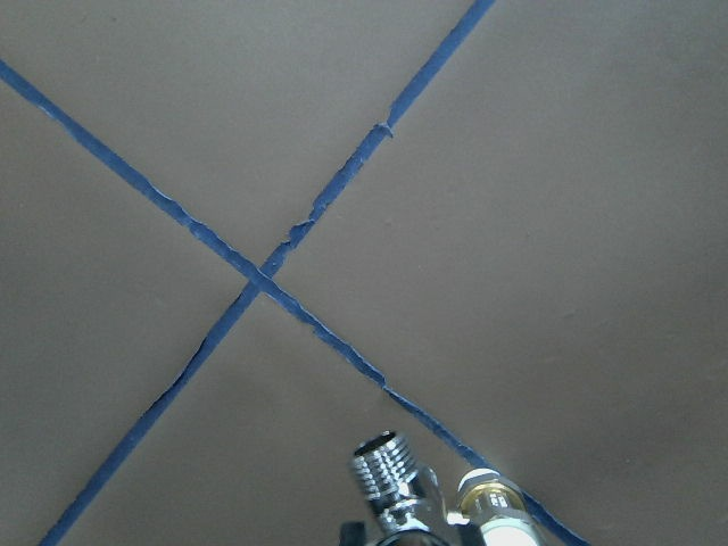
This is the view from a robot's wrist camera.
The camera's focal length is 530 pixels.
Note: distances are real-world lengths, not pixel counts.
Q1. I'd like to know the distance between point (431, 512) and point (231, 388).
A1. 0.193 m.

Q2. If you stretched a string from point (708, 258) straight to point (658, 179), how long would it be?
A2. 0.057 m.

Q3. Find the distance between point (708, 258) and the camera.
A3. 0.321 m.

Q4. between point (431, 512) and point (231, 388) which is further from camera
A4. Point (231, 388).

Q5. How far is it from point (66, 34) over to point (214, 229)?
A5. 0.166 m.

